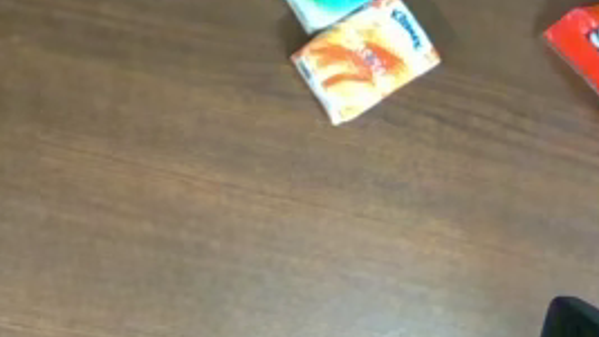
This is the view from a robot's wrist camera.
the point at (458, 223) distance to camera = 20 inches
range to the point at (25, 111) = 17 inches
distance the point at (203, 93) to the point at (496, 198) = 8 inches
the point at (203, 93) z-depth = 18 inches
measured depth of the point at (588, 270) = 21 inches
